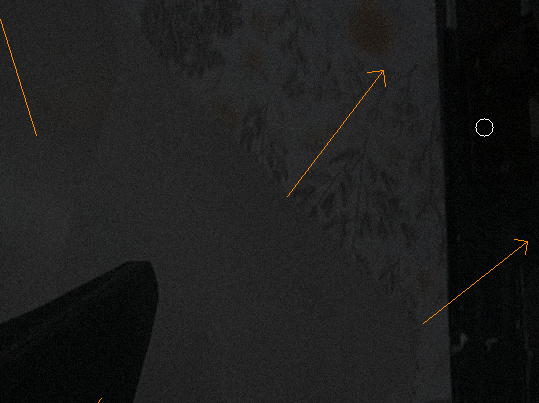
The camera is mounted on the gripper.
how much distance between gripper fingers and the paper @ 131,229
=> 24.8 centimeters
